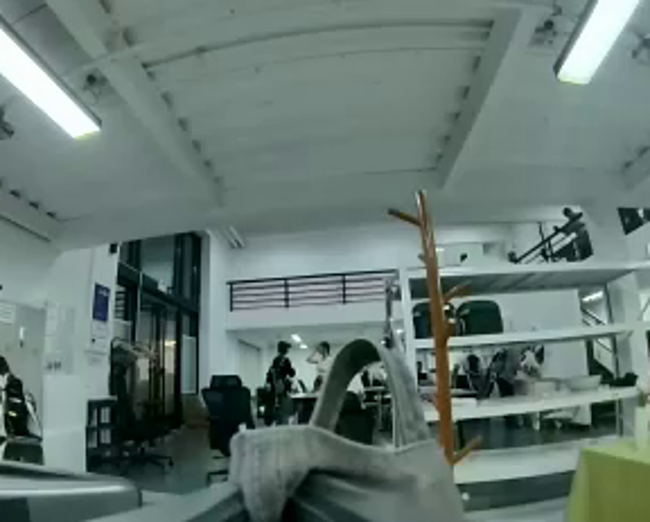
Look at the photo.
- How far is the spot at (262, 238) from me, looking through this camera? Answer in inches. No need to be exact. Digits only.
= 224
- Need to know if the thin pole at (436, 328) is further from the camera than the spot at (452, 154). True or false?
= False.
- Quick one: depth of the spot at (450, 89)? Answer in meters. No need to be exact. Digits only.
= 1.97
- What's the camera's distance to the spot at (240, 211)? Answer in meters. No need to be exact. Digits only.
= 2.75
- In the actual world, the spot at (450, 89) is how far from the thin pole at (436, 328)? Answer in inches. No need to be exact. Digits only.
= 68
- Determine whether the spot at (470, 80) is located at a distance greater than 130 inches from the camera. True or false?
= False.
